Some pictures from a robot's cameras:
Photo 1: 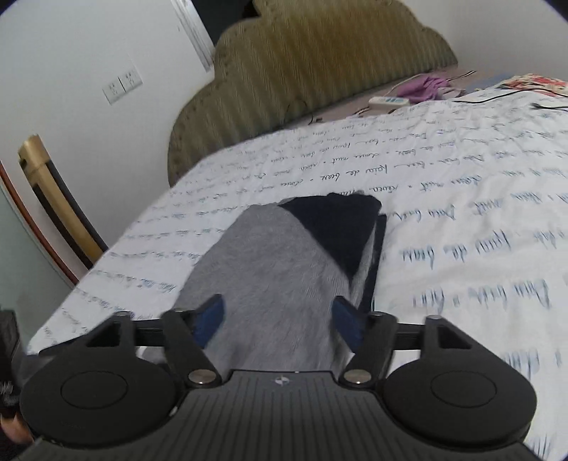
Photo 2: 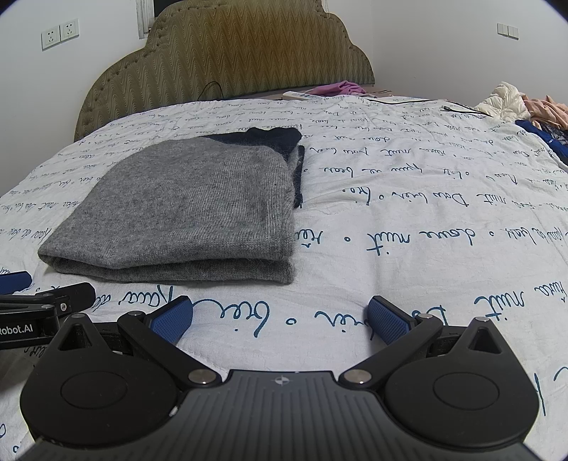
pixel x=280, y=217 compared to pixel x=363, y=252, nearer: pixel x=280, y=217
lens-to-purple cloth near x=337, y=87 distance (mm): 921
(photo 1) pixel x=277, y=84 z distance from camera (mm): 1024
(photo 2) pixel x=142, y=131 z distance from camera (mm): 520
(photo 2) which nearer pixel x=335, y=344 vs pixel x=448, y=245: pixel x=335, y=344
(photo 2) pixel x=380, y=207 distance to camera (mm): 205
